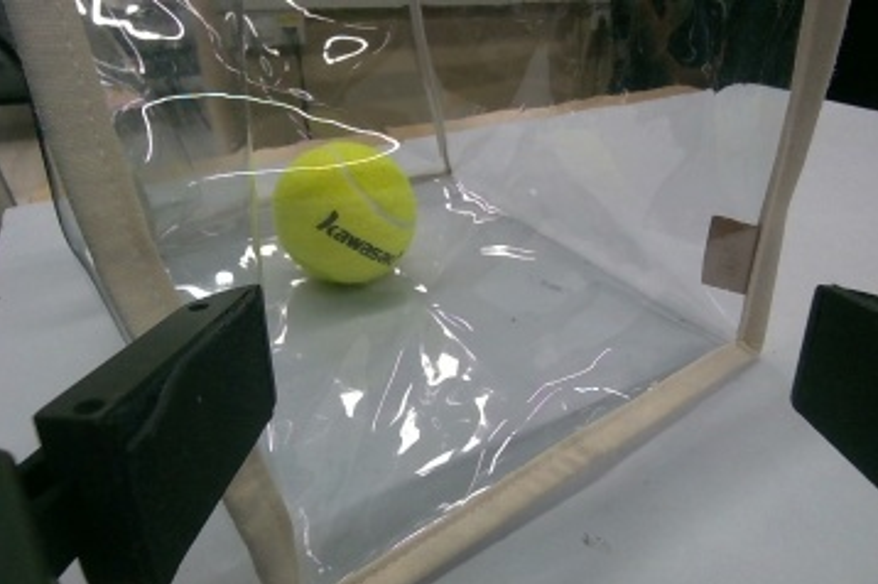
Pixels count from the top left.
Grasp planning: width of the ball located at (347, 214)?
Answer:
Approximately 6.3 cm.
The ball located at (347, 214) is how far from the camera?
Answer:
Approximately 23.3 cm.
